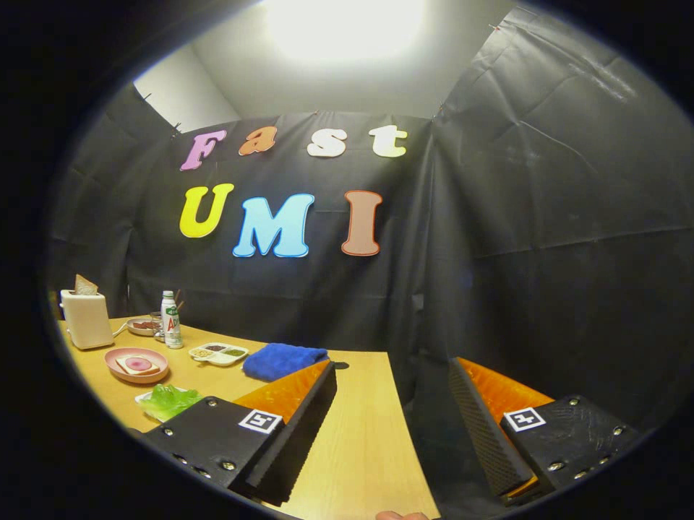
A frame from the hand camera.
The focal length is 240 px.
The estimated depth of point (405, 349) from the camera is 63.4 cm.
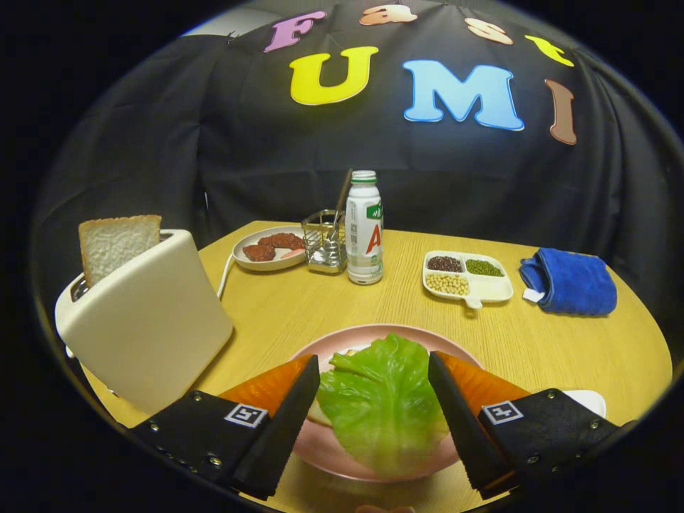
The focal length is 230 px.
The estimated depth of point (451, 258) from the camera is 41.6 cm.
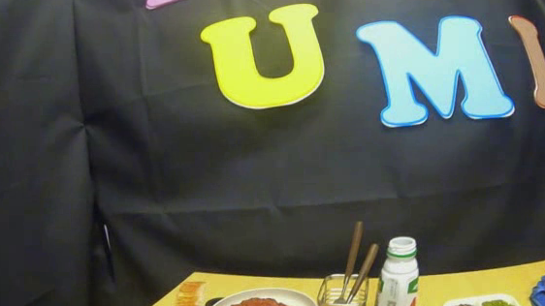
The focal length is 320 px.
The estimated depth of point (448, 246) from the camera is 68.8 cm.
